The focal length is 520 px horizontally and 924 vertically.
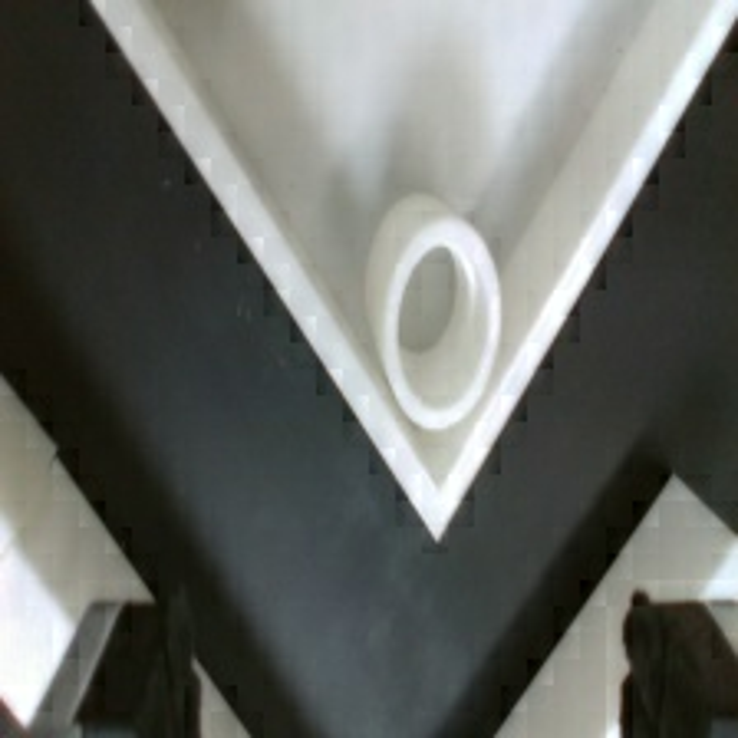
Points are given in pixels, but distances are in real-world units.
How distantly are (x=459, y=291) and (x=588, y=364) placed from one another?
0.056 m

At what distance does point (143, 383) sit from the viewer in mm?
149

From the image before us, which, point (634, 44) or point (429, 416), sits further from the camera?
point (634, 44)

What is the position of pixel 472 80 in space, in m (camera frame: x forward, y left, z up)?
(0.153, -0.029, 0.047)

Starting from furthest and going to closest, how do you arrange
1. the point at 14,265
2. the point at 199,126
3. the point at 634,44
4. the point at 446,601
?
the point at 446,601, the point at 634,44, the point at 14,265, the point at 199,126

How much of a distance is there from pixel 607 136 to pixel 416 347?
65mm

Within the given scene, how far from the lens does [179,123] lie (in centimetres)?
11.5

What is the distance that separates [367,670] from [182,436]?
7.8cm

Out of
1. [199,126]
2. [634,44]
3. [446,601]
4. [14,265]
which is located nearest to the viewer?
[199,126]

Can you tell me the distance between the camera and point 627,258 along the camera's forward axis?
178 mm

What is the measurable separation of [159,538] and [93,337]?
3.9 cm

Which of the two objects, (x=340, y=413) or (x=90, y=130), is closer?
(x=90, y=130)

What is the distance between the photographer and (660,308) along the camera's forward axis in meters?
0.184

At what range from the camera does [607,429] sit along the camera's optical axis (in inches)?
7.40

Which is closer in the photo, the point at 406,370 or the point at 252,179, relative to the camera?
the point at 252,179

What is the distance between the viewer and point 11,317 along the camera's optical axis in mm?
139

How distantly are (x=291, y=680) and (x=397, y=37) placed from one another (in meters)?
0.121

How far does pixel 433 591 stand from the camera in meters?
0.183

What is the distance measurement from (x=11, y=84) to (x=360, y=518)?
0.118 meters

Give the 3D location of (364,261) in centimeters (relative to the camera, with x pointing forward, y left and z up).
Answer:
(15.5, 0.3, 1.7)

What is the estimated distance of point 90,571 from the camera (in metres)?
0.136

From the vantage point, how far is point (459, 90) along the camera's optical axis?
15.3 centimetres

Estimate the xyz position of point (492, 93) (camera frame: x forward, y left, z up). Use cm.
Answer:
(15.5, -3.5, 4.5)
